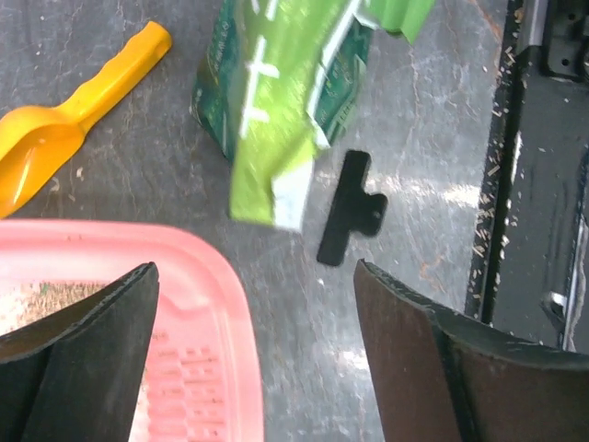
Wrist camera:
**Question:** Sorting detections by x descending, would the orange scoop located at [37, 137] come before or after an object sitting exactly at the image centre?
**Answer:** After

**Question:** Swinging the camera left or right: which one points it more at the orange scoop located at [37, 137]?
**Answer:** Left

